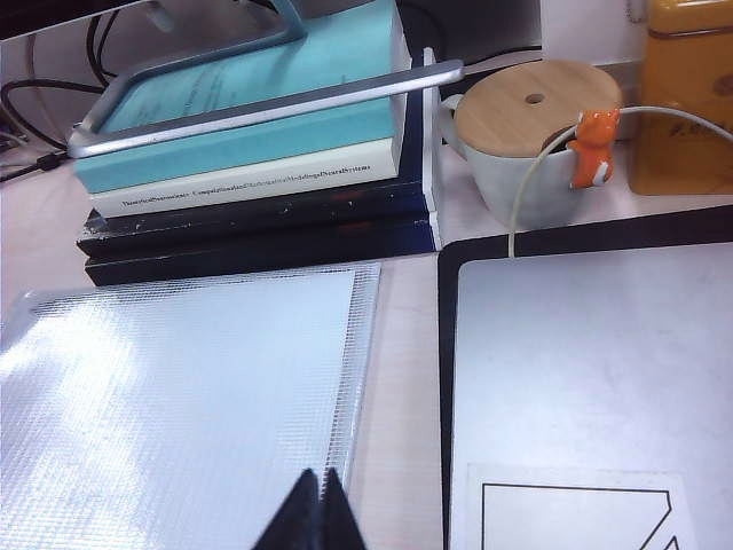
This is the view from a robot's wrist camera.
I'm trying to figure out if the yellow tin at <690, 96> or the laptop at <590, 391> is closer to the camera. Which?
the laptop
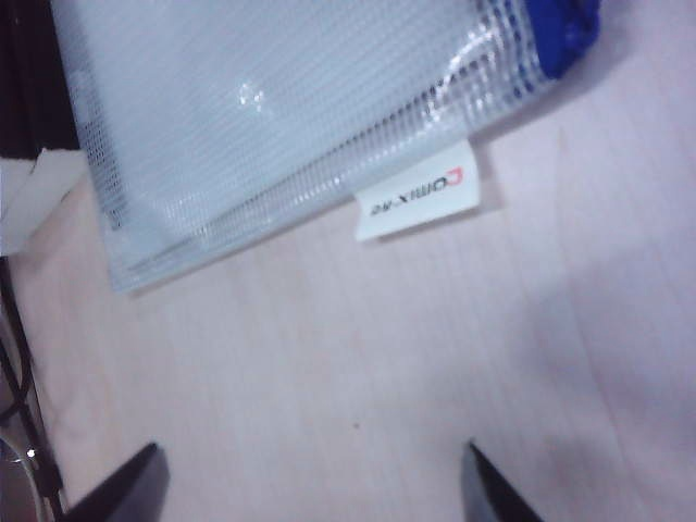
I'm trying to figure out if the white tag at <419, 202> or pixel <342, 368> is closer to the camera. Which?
the white tag at <419, 202>
